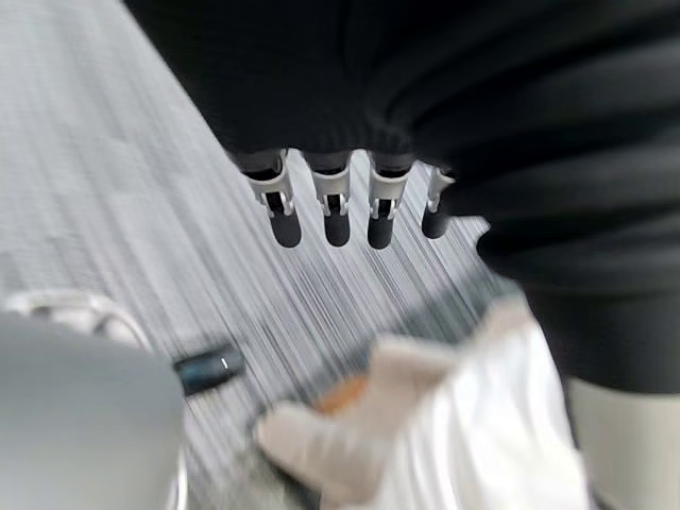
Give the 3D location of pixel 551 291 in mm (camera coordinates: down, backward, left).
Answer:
(5, -66, -41)

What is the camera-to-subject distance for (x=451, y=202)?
6.9 cm

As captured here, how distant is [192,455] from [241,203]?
1.462ft

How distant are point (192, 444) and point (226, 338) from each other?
0.170m

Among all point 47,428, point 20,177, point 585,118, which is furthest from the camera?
point 20,177

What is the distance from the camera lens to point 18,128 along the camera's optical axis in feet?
1.678

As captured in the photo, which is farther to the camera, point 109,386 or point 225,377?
point 225,377

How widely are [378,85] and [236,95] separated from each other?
0.033 metres

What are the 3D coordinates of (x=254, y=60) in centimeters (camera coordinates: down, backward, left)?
(-4.0, -6.3, 1.8)

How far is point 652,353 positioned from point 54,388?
19.1cm

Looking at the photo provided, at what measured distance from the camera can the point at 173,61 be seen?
6.6 cm

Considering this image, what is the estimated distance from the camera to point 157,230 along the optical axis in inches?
22.10

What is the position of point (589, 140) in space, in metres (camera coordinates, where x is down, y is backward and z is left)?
(-0.019, -0.050, -0.037)

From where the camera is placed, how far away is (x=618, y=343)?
0.207 feet

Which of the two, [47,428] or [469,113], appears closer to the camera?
[469,113]

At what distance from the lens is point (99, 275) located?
0.506 m

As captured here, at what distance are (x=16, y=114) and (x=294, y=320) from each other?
57.5 centimetres

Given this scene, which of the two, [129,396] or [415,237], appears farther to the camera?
[415,237]

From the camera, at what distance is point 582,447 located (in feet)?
0.276

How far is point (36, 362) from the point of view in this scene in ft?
0.430

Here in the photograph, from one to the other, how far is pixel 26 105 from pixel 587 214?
0.784 m

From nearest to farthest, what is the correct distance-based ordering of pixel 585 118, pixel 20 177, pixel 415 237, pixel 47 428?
pixel 585 118 → pixel 47 428 → pixel 20 177 → pixel 415 237

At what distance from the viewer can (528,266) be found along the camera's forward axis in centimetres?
6.3
